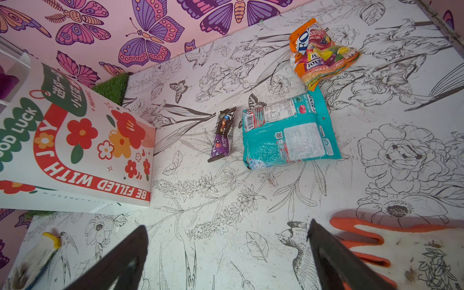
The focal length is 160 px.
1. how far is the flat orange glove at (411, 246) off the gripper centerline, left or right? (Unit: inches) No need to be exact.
9 in to the right
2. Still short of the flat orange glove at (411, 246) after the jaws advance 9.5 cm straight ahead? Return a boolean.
false
